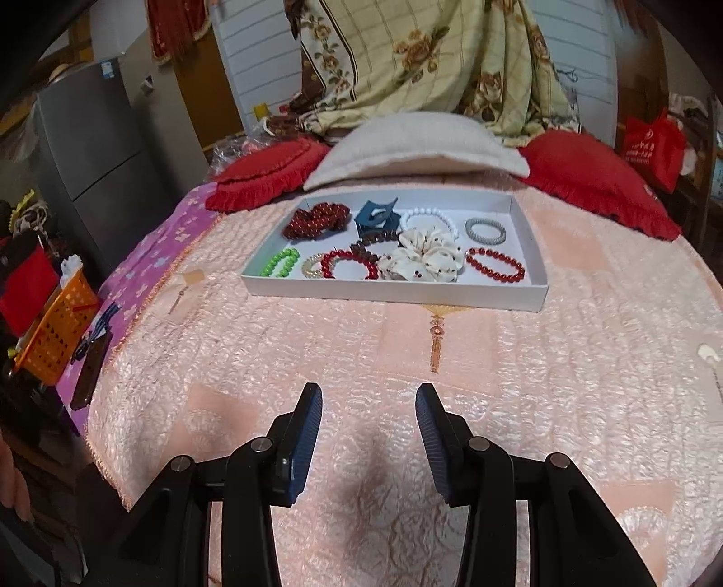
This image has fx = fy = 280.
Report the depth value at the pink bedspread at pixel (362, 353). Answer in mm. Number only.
244
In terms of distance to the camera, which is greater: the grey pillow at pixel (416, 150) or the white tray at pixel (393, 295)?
grey pillow
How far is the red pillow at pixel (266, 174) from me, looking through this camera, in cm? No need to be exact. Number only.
51
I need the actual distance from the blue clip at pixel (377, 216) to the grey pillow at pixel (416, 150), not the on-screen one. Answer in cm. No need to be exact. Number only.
18
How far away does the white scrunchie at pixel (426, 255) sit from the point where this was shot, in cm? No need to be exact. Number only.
27
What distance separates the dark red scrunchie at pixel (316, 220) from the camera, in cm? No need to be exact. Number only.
37
